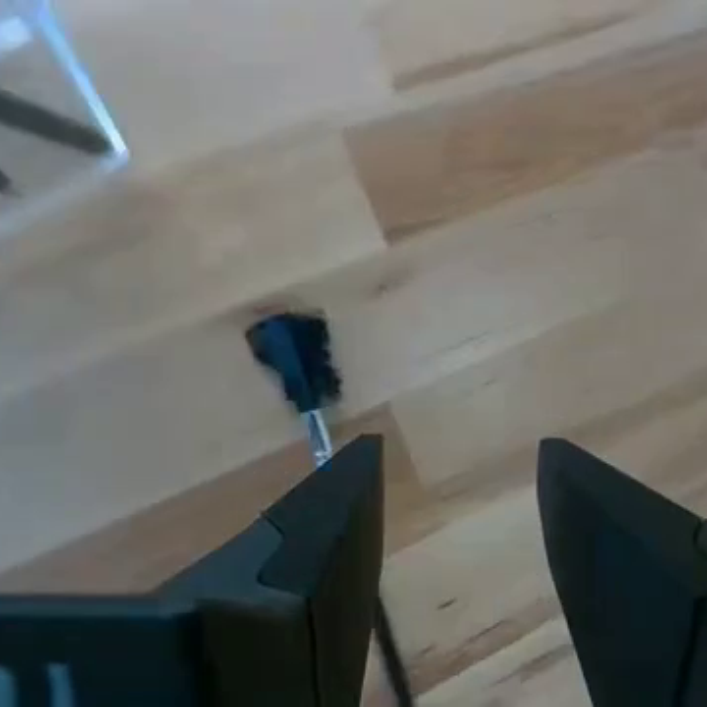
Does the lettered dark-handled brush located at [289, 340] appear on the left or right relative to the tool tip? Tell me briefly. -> Left.
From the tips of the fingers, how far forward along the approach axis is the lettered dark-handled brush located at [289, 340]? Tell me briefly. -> 7.9 centimeters forward.
